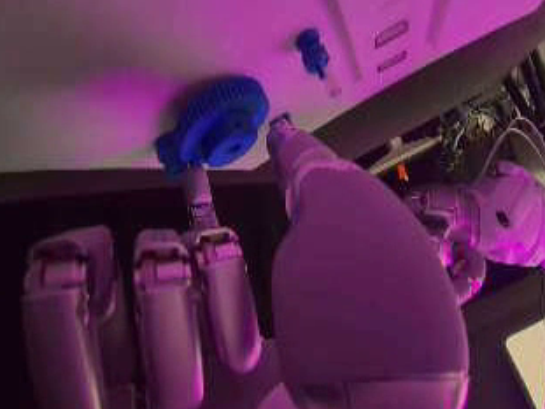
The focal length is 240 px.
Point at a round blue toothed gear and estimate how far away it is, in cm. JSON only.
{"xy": [214, 118], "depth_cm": 12.6}
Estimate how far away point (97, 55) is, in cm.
7.0
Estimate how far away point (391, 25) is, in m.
0.109
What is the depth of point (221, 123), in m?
0.129
